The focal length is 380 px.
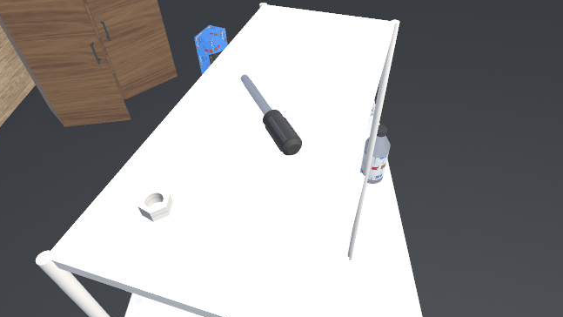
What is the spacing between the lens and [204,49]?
4.105ft

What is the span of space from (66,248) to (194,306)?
9.7 centimetres

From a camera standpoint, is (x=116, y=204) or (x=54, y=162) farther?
(x=54, y=162)

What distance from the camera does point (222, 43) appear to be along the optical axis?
1.282 metres

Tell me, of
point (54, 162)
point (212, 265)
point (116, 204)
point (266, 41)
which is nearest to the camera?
point (212, 265)

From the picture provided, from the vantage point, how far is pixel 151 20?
2257mm

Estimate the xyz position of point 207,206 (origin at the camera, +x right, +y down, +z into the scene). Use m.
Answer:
(-0.052, 0.034, 0.266)

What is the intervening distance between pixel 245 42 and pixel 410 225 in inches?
57.67

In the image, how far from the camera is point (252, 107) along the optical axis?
344 mm

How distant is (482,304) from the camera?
1421 millimetres

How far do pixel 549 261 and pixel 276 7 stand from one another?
165.7 cm

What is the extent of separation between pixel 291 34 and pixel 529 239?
65.49 inches

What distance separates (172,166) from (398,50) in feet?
9.030

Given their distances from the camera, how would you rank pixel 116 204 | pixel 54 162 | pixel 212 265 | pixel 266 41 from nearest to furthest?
pixel 212 265, pixel 116 204, pixel 266 41, pixel 54 162

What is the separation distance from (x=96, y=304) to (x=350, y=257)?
0.633 metres

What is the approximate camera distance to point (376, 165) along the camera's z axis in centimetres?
95.6

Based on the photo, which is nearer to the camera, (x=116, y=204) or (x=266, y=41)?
(x=116, y=204)

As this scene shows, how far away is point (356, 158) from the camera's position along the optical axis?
0.295 m

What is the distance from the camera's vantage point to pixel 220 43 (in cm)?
127.2

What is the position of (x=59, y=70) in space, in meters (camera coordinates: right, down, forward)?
(-1.141, -0.454, 1.985)

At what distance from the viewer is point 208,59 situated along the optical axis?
4.180 ft

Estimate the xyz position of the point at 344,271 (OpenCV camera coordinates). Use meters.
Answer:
(0.137, 0.247, 0.819)

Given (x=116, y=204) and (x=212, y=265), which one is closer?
(x=212, y=265)
